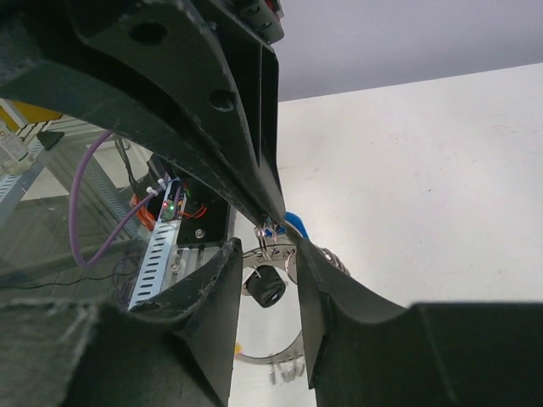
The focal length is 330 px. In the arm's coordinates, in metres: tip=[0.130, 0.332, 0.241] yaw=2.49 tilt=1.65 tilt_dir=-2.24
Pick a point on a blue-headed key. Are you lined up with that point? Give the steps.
Blue-headed key: pixel (295, 225)
Going straight down, the gripper lands at: (269, 244)
Gap right in the image ~ 0.011 m
Gap up in the image ~ 0.020 m
Image right, in the arm's axes = (cos(yaw), sin(yaw)) = (cos(2.49), sin(2.49)) = (-0.795, 0.606)
Image up, in the arm's axes = (-sin(yaw), cos(yaw)) = (-0.606, -0.795)
Move = gap right * image right + gap up * image up = 0.011 * (-0.795, 0.606) + 0.020 * (-0.606, -0.795) = (-0.021, -0.009) m
Goal = tip + move = (0.130, 0.332) + (-0.021, -0.009) = (0.109, 0.323) m
Distance to move = sqrt((-0.021)**2 + (-0.009)**2) = 0.023 m
Lined up (within 0.02 m)? 0.023 >= 0.02, so no
